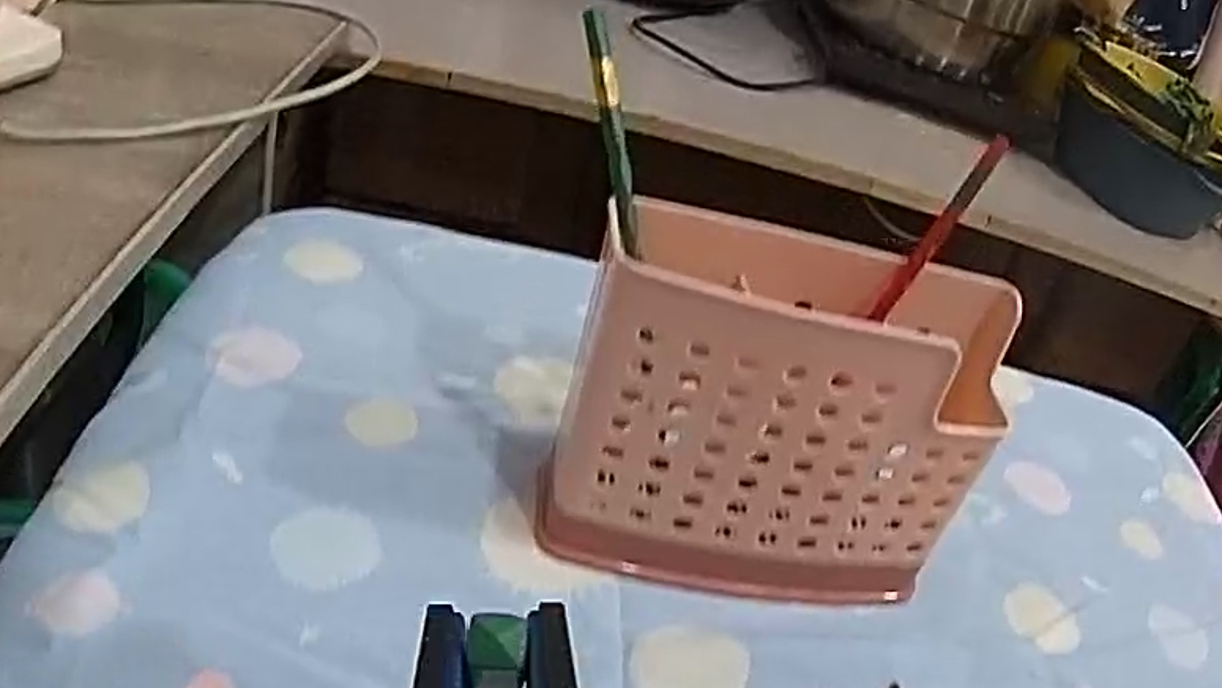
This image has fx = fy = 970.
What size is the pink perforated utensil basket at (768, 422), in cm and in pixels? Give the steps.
Actual size ≈ 15.9 cm
Edges: (741, 594), (824, 237)
Apparent size = √((824 - 741)² + (594 - 237)²) = 367 px
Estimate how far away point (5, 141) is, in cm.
49.6
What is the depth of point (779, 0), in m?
1.188
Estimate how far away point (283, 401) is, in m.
0.463
